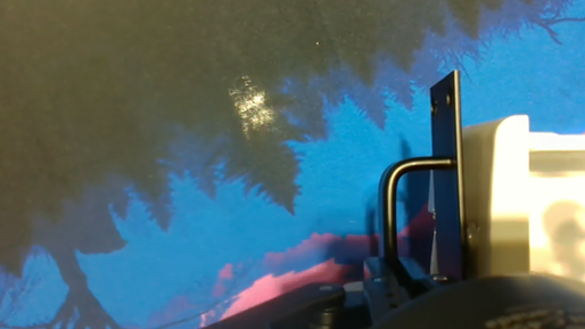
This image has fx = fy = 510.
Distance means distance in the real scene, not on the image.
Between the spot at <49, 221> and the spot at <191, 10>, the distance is 17.9 cm.
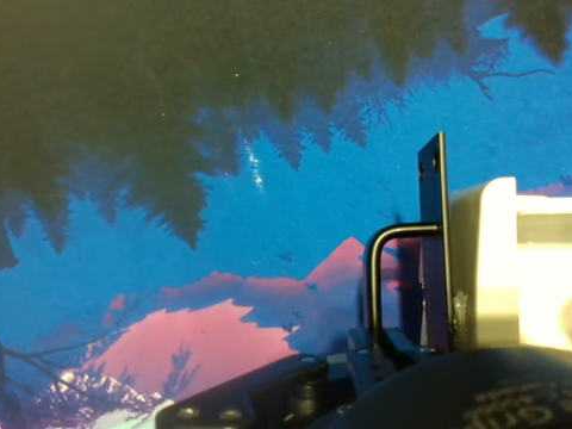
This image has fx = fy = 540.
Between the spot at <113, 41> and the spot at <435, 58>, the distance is 22.4 cm.
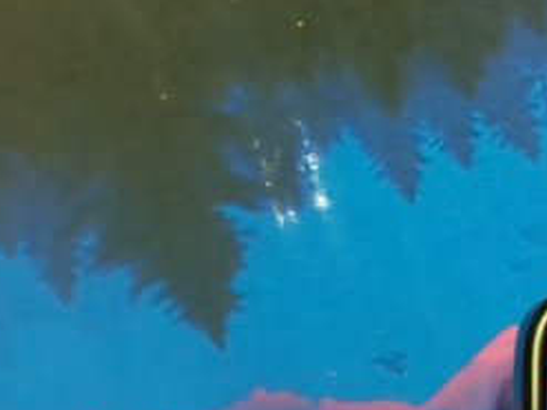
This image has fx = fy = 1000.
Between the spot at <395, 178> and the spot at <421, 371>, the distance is 7.3 cm.
